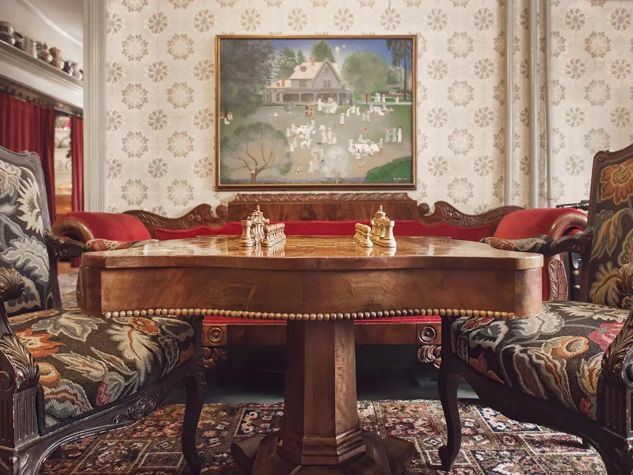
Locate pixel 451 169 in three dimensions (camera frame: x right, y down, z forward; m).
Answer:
(0.98, -0.49, 3.35)

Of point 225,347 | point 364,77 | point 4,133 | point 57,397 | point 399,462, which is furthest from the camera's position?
point 4,133

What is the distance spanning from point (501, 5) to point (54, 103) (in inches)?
297

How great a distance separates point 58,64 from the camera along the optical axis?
24.4 ft

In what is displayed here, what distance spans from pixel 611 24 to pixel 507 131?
111 cm

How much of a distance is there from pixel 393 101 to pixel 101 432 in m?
2.84

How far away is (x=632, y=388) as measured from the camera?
901mm

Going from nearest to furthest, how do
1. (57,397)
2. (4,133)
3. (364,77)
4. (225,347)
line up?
(57,397)
(225,347)
(364,77)
(4,133)

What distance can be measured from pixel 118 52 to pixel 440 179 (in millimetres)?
2468

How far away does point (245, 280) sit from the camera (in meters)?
0.98

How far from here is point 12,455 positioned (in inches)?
36.1

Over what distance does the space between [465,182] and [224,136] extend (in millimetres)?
1772

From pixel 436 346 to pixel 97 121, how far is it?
8.98 ft

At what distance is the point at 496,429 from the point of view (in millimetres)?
1976

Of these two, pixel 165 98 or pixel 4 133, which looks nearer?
pixel 165 98

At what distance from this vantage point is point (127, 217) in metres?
2.88

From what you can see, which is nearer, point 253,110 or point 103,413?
point 103,413

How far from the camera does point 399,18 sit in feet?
10.9

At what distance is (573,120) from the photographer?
3.35 m

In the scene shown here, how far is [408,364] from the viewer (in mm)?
2837

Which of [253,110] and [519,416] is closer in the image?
[519,416]

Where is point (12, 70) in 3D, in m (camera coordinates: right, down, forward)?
(-4.22, -2.32, 6.61)

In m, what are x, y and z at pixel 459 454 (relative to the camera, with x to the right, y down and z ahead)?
(0.55, 0.83, 1.76)
